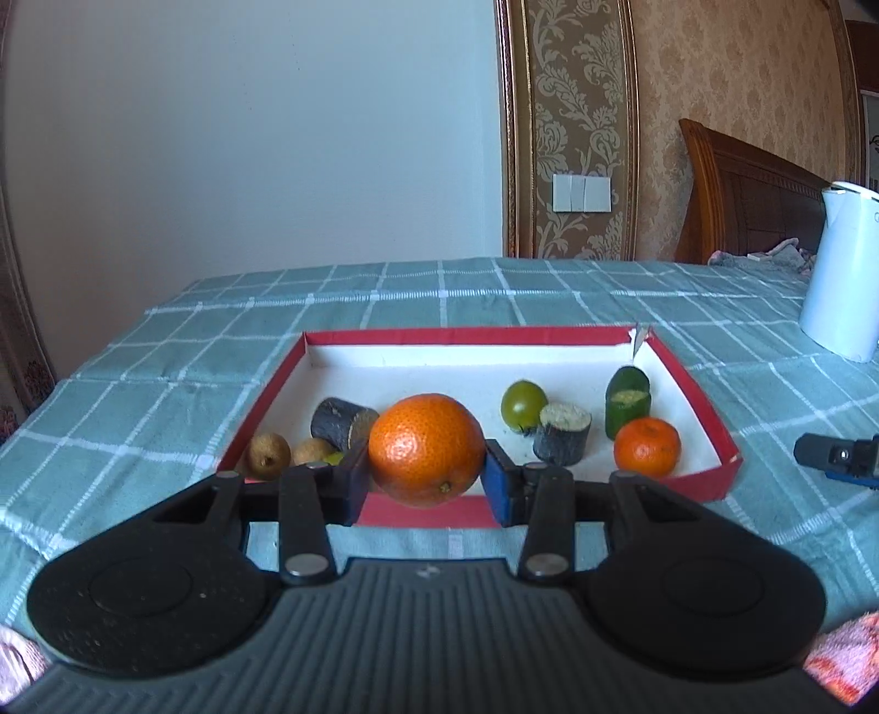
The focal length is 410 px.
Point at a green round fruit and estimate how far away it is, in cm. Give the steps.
Position in the image: (522, 405)
Opposite edges: (511, 430), (533, 383)
Apparent span = √((533 - 511)² + (430 - 383)²) = 52 px
Real span ≈ 3.6 cm
Distance = focal length × real span / apparent span = 410 × 3.6 / 52 = 28.4 cm
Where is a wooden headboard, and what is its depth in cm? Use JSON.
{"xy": [741, 193], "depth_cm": 96.3}
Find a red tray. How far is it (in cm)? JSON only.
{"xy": [697, 390], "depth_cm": 25.7}
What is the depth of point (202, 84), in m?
0.637
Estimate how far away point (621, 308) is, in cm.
47.5
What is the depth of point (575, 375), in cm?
33.8
